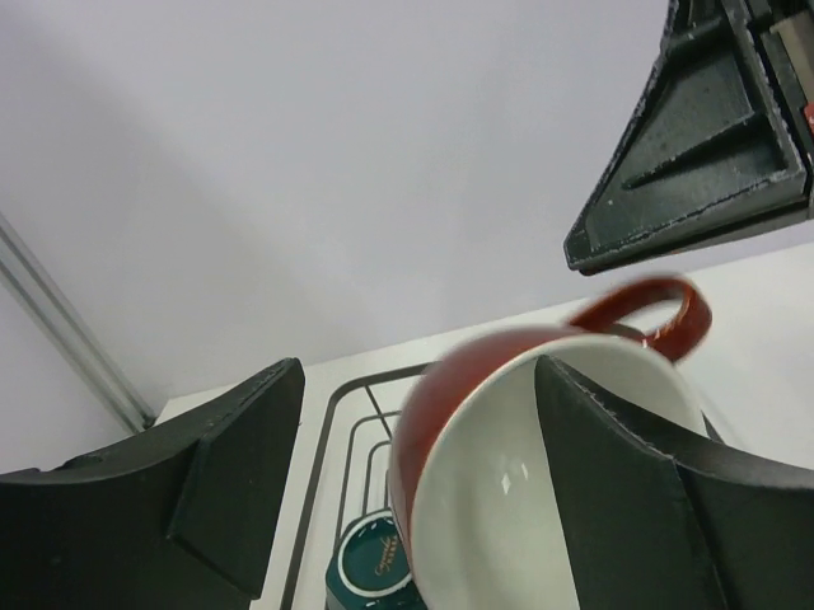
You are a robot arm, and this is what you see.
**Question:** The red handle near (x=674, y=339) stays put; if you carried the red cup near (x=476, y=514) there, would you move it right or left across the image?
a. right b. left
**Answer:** a

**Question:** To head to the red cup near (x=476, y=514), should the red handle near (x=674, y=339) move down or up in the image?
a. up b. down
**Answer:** b

